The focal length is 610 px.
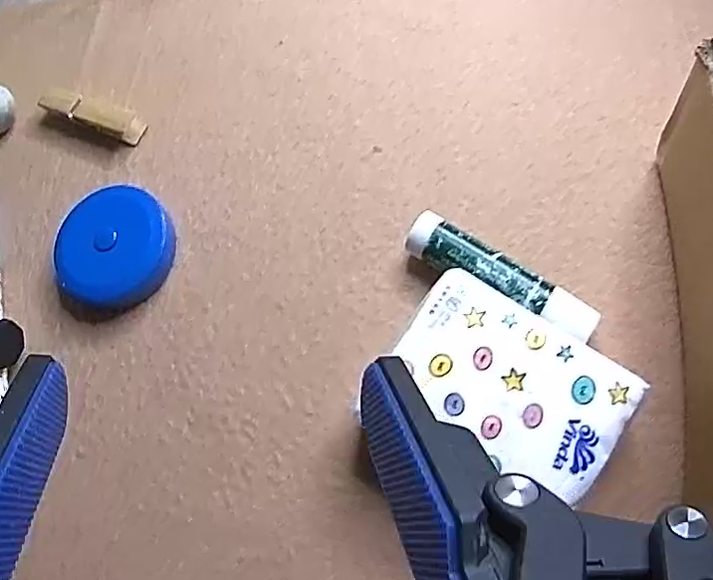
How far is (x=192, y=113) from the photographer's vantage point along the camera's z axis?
0.252m

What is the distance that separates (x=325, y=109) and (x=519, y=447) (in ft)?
0.501

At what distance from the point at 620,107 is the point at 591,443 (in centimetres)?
13.6

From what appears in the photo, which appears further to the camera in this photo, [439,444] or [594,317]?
[594,317]

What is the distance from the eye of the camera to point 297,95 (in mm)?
248

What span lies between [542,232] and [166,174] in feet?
0.497

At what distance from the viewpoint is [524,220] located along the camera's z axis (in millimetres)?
218

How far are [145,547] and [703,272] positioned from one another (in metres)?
0.204

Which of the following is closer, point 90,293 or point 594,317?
point 594,317

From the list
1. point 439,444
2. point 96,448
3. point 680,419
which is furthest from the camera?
point 96,448

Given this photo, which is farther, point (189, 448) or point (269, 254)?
point (269, 254)

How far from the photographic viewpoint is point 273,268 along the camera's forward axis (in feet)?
0.734

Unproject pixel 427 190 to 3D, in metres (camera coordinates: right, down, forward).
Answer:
(0.027, -0.036, 0.226)

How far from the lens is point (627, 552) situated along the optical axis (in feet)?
0.261

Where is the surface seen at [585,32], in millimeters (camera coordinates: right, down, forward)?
(105, -106, 240)

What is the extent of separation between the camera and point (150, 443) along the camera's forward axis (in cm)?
20.8

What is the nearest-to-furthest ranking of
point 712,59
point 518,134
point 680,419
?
1. point 712,59
2. point 680,419
3. point 518,134

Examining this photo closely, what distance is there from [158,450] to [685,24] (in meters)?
0.284

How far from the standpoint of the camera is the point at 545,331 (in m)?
0.177

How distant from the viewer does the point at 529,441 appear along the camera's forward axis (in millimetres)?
166

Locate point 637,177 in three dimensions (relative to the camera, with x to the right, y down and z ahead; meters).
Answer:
(0.110, -0.038, 0.217)

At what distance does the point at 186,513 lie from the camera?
0.198 metres

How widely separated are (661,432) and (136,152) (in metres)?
0.236
